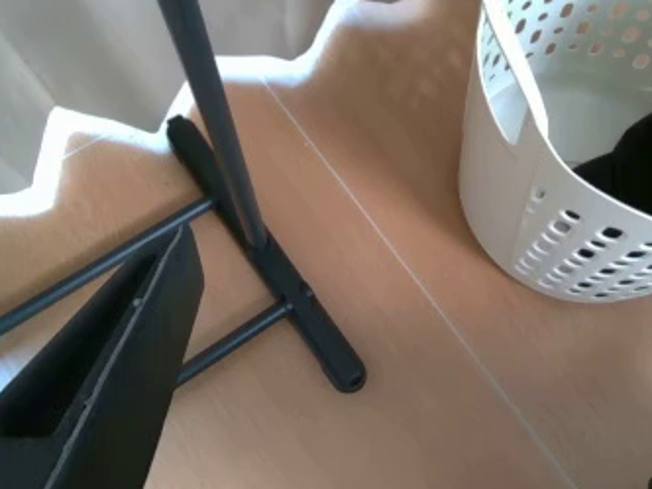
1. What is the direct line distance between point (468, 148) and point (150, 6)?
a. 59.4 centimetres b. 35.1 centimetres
b
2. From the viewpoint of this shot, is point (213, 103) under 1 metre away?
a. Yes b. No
a
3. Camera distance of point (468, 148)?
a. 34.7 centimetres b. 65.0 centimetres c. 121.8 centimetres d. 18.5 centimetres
b
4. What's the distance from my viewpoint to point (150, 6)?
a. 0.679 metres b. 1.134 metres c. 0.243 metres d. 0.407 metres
a
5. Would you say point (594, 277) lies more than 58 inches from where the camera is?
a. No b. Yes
a
